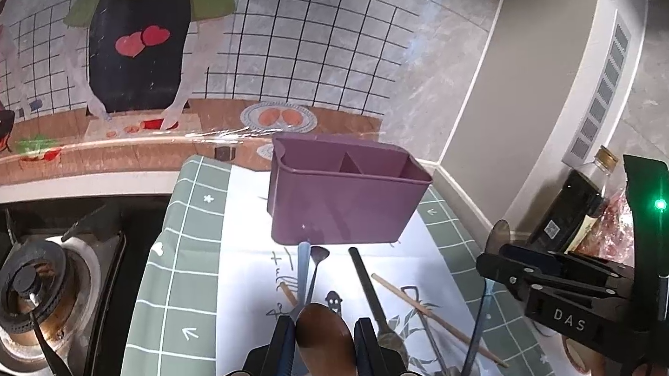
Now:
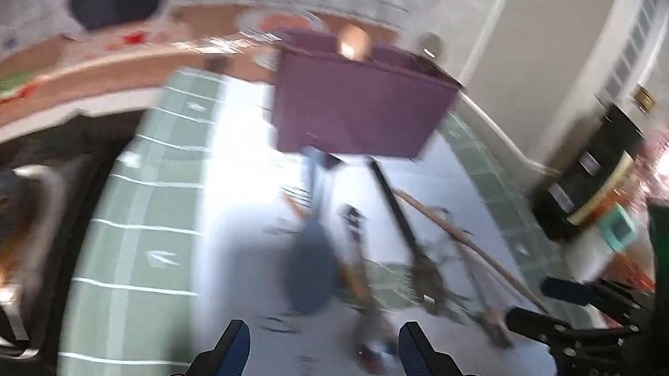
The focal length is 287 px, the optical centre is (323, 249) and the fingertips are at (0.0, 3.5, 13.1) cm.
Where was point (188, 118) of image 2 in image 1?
[203, 211]
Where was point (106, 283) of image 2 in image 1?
[144, 348]
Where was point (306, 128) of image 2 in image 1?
[299, 227]
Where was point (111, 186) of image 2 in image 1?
[147, 272]
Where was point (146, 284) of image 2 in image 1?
[174, 351]
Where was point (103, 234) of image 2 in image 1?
[140, 311]
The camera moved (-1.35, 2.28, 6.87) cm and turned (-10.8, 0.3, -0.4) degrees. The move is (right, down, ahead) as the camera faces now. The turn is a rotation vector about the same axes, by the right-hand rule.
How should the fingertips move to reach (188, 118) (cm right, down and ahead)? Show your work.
Same point in image 1: (203, 211)
Lens distortion: too large to triangulate
Depth by eye: about 24.6 cm
Right of the camera: about -13.6 cm
Down from the camera: about -13.3 cm
From the fingertips = (right, down, depth) - fingertips = (-13.6, -13.3, 24.6) - (0.0, 3.5, 13.1) = (-13.6, -16.8, 11.5) cm
Between the fingers? no
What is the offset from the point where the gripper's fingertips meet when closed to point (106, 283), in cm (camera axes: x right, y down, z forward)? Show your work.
Same point in image 1: (144, 348)
Lens distortion: too large to triangulate
Depth by eye: about 13.6 cm
Right of the camera: about -13.1 cm
Down from the camera: about 2.1 cm
From the fingertips = (right, down, depth) - fingertips = (-13.1, 2.1, 13.6) - (0.0, 3.5, 13.1) = (-13.1, -1.4, 0.5) cm
Between the fingers? no
